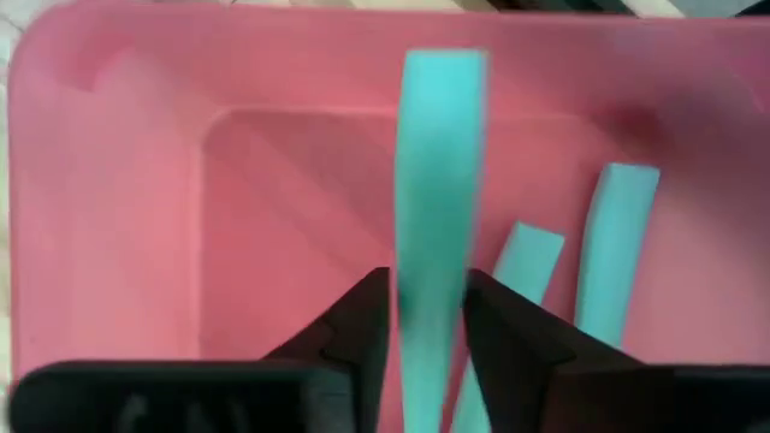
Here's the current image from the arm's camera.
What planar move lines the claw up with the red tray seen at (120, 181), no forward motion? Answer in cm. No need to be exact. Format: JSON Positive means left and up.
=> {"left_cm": 12, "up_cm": 2}
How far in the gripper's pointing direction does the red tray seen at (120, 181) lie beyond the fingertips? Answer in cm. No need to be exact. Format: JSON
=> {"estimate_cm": 5}
